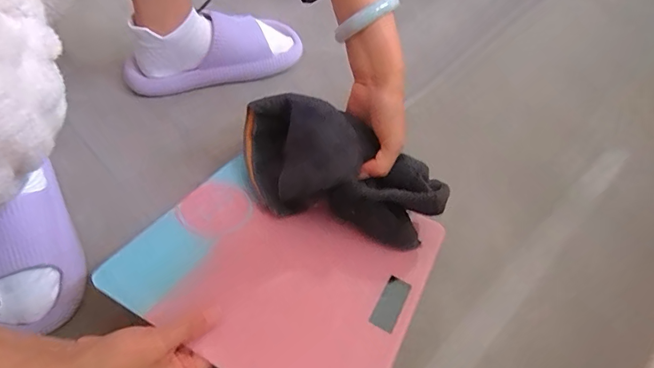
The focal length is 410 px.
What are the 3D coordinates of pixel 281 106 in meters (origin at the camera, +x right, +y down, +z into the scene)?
(-0.048, -0.083, 0.435)

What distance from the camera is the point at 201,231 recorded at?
42.3cm

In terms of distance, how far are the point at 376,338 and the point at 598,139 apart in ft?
1.609

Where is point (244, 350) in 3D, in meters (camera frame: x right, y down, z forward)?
(-0.068, 0.137, 0.337)

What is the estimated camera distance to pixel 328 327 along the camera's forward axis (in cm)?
36.7

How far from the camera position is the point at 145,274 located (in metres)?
0.376

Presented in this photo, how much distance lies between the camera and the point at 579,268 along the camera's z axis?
1.493ft

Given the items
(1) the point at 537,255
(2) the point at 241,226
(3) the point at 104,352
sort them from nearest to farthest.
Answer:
(3) the point at 104,352 → (2) the point at 241,226 → (1) the point at 537,255

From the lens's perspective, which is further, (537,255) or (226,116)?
(226,116)

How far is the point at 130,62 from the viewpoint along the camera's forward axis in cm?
58.9

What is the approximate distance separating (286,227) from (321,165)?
0.085 meters

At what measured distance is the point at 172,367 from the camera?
31.5 centimetres

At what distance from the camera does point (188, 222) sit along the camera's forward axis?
1.403 ft

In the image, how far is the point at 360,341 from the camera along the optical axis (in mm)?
361

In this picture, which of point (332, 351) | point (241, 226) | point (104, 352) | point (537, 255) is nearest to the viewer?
point (104, 352)

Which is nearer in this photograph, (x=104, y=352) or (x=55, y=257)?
(x=104, y=352)

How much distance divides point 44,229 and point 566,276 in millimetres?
578

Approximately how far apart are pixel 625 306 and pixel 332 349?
0.979ft

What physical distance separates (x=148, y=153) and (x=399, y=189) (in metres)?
0.355

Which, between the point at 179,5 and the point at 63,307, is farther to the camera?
the point at 179,5

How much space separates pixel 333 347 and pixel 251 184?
0.663 ft

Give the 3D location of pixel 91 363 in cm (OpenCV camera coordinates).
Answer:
(-16.1, 12.2, 28.0)

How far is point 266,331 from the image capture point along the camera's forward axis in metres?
0.354
